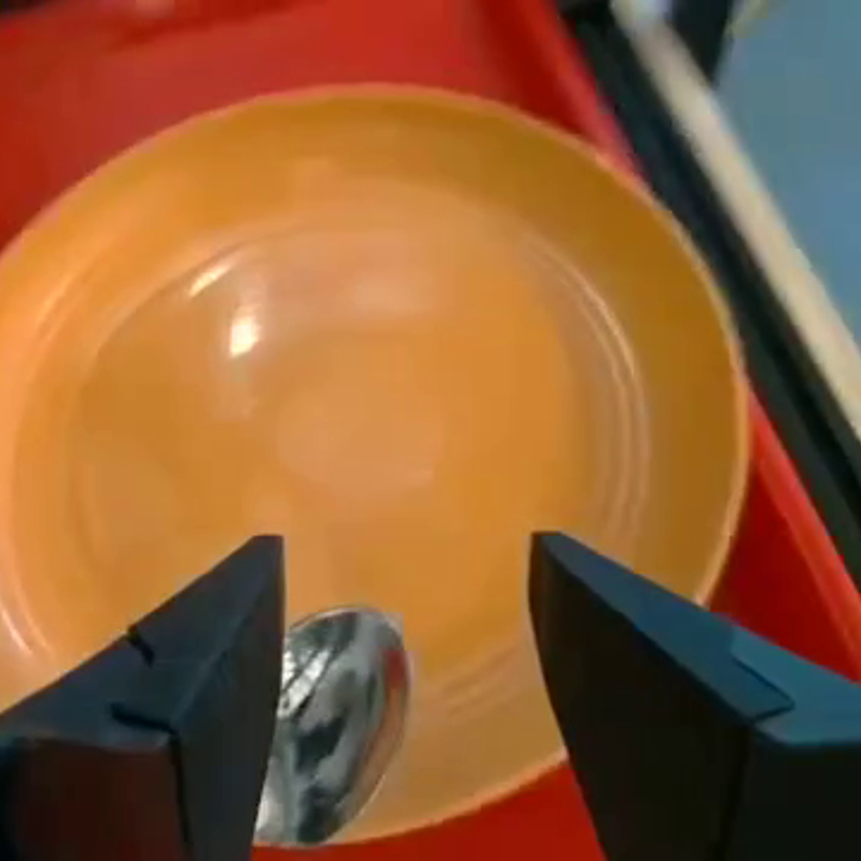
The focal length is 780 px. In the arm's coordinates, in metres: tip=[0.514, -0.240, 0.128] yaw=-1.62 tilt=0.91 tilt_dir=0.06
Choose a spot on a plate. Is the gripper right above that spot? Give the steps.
Plate: at (345, 333)
Going straight down, the gripper lands at: (438, 718)
Offset right in the image ~ -0.025 m
Offset up in the image ~ 0.132 m
Image right, in the arm's axes = (cos(yaw), sin(yaw)) = (cos(-1.62), sin(-1.62)) = (-0.049, -0.999)
Image up, in the arm's axes = (-sin(yaw), cos(yaw)) = (0.999, -0.049)
Move = offset right * image right + offset up * image up = -0.025 * (-0.049, -0.999) + 0.132 * (0.999, -0.049) = (0.133, 0.019) m
New position = tip + move = (0.514, -0.240) + (0.133, 0.019) = (0.647, -0.221) m
Distance to move = sqrt(0.133**2 + 0.019**2) = 0.134 m
Lined up (within 0.02 m)? 0.134 >= 0.02, so no
